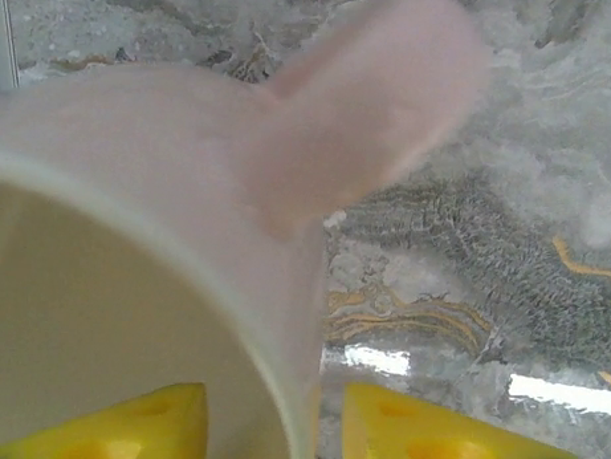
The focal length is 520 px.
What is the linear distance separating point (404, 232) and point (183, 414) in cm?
9.8

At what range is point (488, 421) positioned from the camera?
0.580ft

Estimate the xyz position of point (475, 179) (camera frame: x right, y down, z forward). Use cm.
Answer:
(4.7, -1.4, 14.7)

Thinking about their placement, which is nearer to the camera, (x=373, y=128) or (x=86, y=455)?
(x=86, y=455)

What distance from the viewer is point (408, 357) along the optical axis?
0.569 feet

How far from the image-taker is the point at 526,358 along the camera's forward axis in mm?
165

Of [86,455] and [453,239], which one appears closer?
[86,455]

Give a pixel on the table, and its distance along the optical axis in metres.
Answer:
[499, 256], 0.154 metres

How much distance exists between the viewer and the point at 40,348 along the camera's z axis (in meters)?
0.11

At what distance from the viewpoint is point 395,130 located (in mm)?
143

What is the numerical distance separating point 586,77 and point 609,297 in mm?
63

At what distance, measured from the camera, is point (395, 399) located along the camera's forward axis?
0.272ft

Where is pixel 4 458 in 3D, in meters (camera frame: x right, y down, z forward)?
(-0.037, 0.029, 0.062)

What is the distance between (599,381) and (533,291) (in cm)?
3.6

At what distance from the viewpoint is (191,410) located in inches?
3.05

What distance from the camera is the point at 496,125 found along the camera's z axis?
0.462ft

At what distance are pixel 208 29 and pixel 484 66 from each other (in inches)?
2.97

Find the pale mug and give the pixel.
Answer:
(121, 162)
